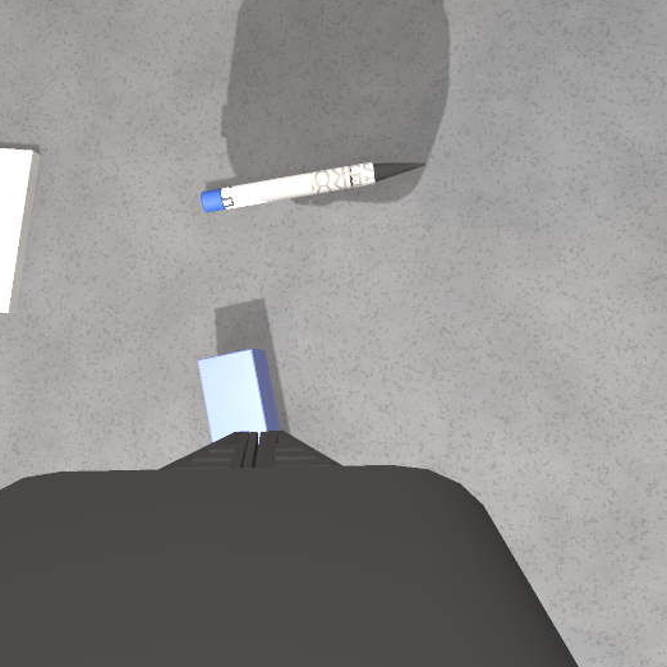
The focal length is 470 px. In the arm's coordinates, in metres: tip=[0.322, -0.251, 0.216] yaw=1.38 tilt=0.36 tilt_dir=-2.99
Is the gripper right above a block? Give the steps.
Block: pixel (238, 392)
Going straight down, the gripper lands at: (309, 406)
Gap right in the image ≈ -0.032 m
Gap up in the image ≈ 0.010 m
Image right, in the arm's axes = (cos(yaw), sin(yaw)) = (cos(1.38), sin(1.38)) = (0.190, 0.982)
Image up, in the arm's axes = (-sin(yaw), cos(yaw)) = (-0.982, 0.190)
Move = gap right * image right + gap up * image up = -0.032 * (0.190, 0.982) + 0.010 * (-0.982, 0.190) = (-0.016, -0.030) m
New position = tip + move = (0.322, -0.251) + (-0.016, -0.030) = (0.306, -0.281) m
Distance to move = sqrt((-0.016)^2 + (-0.030)^2) = 0.034 m
Lined up (within 0.02 m)? 0.034 >= 0.02, so no
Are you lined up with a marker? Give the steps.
Marker: pixel (302, 185)
Going straight down, the gripper lands at: (309, 406)
Gap right in the image ≈ 0.000 m
Gap up in the image ≈ 0.122 m
Image right, in the arm's axes = (cos(yaw), sin(yaw)) = (cos(1.38), sin(1.38)) = (0.190, 0.982)
Image up, in the arm's axes = (-sin(yaw), cos(yaw)) = (-0.982, 0.190)
Move = gap right * image right + gap up * image up = 0.000 * (0.190, 0.982) + 0.122 * (-0.982, 0.190) = (-0.120, 0.023) m
New position = tip + move = (0.322, -0.251) + (-0.120, 0.023) = (0.202, -0.228) m
Distance to move = sqrt((-0.120)^2 + 0.023^2) = 0.122 m
Lined up (within 0.02 m)? 0.122 >= 0.02, so no
